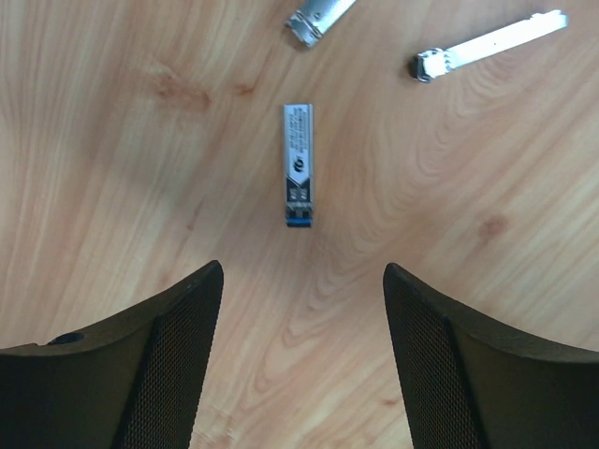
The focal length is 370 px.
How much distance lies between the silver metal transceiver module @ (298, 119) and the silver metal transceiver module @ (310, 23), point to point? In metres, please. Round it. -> 0.04m.
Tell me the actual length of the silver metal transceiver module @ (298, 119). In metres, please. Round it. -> 0.06m.
